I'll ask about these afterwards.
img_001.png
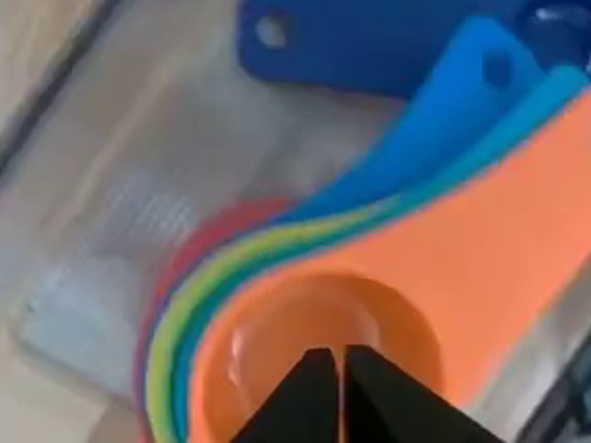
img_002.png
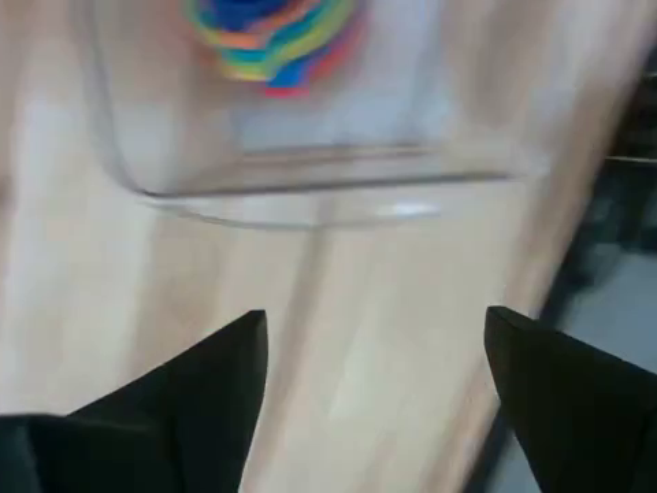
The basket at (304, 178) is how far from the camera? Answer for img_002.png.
0.258 metres
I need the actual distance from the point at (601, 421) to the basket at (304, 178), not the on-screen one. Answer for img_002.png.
0.211 metres
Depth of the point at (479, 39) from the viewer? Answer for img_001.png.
0.174 metres
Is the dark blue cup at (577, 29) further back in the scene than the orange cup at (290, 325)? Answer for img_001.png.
Yes
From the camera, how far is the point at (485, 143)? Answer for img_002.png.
0.249 metres
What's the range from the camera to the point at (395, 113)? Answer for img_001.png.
0.230 metres
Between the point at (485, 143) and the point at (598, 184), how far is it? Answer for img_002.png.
0.066 metres
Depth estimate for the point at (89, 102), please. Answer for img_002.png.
0.254 metres
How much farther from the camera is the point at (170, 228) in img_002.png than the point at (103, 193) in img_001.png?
0.058 metres
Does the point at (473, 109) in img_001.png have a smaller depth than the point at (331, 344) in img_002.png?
Yes
